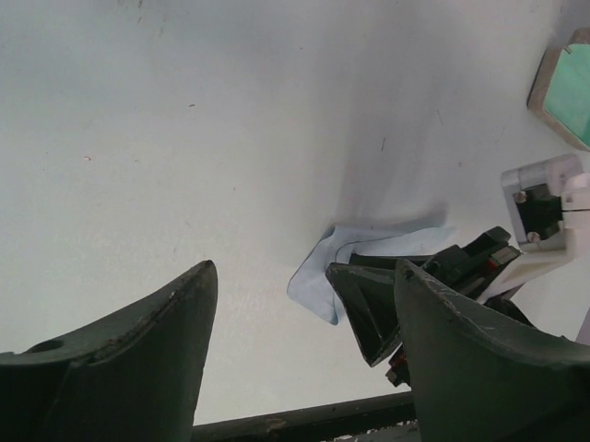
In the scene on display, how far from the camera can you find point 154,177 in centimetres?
22.3

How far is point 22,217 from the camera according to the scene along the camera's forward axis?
7.70 inches

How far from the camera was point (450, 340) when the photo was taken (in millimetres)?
89

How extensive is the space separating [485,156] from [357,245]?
0.17 m

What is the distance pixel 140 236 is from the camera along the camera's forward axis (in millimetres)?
229

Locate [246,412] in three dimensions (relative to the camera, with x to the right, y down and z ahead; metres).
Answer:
(-0.038, 0.152, 0.313)

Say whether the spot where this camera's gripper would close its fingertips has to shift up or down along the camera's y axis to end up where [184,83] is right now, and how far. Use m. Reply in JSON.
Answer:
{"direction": "up", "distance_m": 0.093}

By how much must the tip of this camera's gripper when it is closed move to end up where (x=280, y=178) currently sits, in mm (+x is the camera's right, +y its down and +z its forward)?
(-13, -47, 119)

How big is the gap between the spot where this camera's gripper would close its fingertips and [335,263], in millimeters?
152

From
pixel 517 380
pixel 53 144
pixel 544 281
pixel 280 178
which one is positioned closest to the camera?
pixel 517 380

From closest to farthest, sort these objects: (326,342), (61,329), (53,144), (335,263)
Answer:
(53,144) → (61,329) → (335,263) → (326,342)

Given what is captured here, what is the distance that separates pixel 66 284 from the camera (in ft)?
0.70

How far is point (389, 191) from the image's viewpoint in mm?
327

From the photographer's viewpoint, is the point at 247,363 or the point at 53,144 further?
the point at 247,363

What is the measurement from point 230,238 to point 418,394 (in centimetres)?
17.0

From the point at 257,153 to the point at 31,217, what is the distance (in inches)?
4.97

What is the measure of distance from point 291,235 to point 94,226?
0.13 metres

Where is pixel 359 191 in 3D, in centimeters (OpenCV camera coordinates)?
(5.0, -2.3, 30.9)

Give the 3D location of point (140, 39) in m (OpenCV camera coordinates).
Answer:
(-0.077, -0.091, 0.200)

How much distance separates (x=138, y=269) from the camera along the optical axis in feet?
0.77

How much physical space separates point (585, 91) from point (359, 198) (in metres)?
0.35

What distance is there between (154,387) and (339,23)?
245 mm

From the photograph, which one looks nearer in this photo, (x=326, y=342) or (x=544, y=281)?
(x=326, y=342)

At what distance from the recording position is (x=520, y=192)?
0.572ft

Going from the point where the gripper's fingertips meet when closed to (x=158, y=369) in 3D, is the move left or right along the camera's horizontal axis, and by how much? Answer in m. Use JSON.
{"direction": "left", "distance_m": 0.035}

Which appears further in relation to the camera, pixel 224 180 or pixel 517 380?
pixel 224 180

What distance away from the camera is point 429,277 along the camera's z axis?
12.0cm
